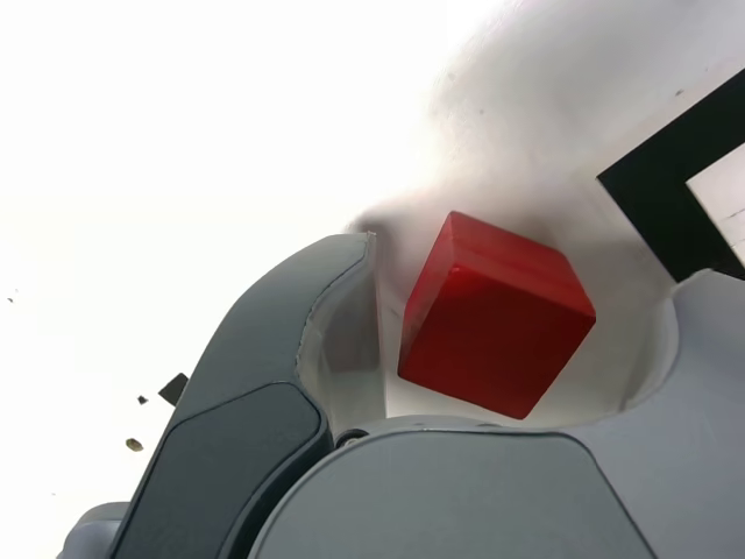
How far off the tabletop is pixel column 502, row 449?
Its height is 0.099 m.
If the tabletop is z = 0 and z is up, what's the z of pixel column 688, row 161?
It's 0.000 m up.
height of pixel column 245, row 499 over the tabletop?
It's 0.105 m up.
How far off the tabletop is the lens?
The camera is at 0.141 m.
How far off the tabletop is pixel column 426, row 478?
It's 0.103 m up.
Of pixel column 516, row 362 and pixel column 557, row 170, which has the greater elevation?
Pixel column 516, row 362 is higher.
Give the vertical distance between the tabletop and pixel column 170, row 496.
It's 0.105 m up.
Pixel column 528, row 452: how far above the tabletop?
Its height is 0.100 m.
